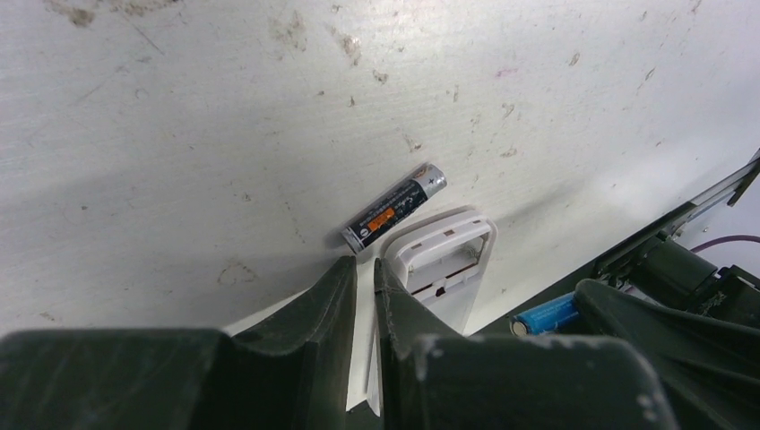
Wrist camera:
From the camera's view, which side of the blue battery at <552, 313> should you push, right or left, to slide it toward the dark battery at <404, 199>?
right

Which way, left or right in the camera view, would the blue battery at <552, 313> need to slide to close the horizontal gap with the dark battery at <404, 199>?
left

